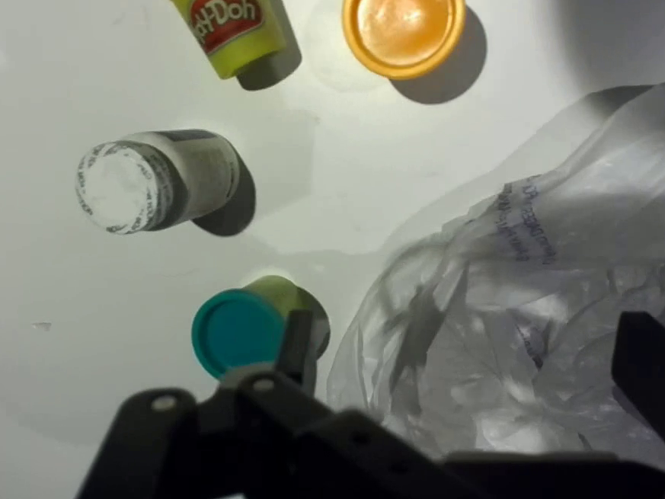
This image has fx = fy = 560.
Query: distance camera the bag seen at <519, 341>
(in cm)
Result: 28.8 cm.
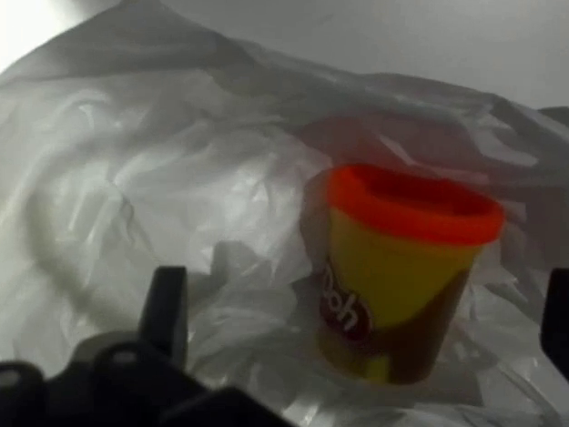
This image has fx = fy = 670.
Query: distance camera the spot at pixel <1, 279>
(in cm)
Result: 18.8 cm.
